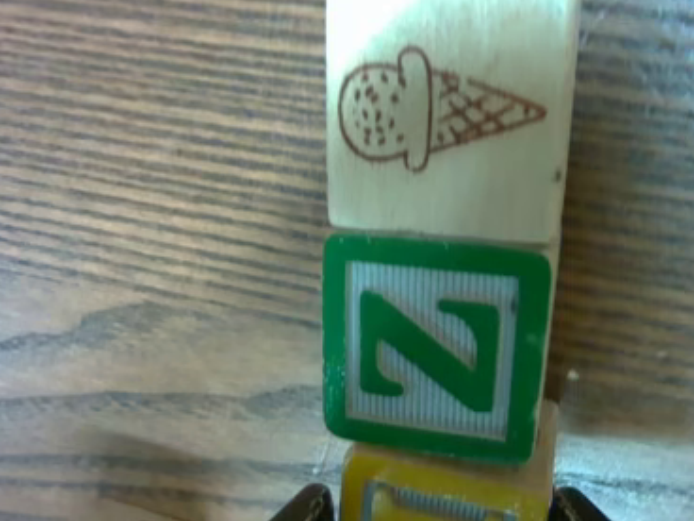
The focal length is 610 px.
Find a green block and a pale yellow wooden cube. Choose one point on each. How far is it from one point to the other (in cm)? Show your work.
Green block: at (436, 306), depth ≈ 7.9 cm
Pale yellow wooden cube: at (449, 42), depth ≈ 7.0 cm
Difference across the image ≈ 3.0 cm
Depth difference = 7.9 − 7.0 = 0.9 cm
Distance = √(difference across the image² + depth difference²) = √(3.0² + 0.9²) = 3.1 cm
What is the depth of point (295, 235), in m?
0.114
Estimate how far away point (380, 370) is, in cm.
8.3
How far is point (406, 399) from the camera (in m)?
0.083
